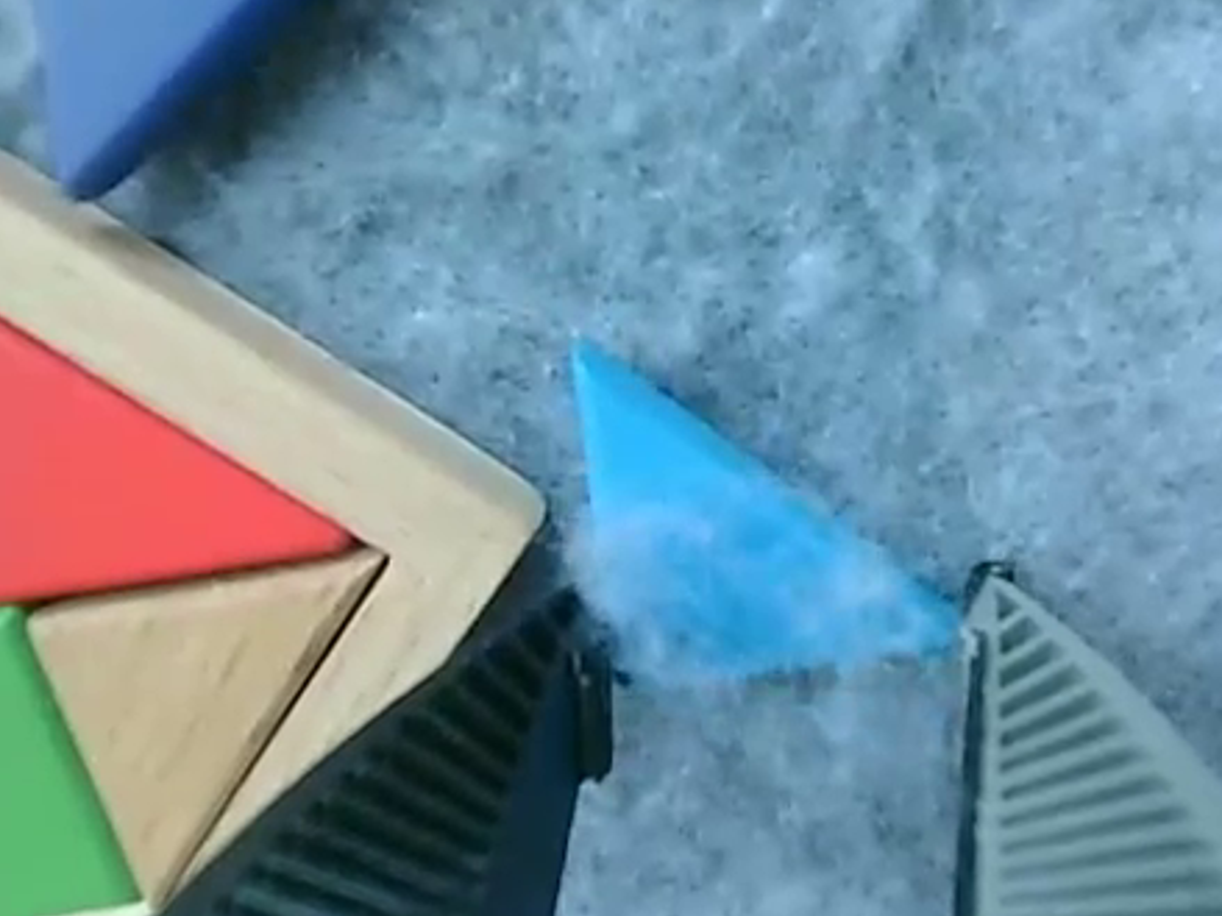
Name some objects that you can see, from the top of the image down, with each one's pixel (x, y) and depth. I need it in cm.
dark blue triangle block: [705, 561], 11.9 cm
natural wood triangle block: [168, 694], 12.2 cm

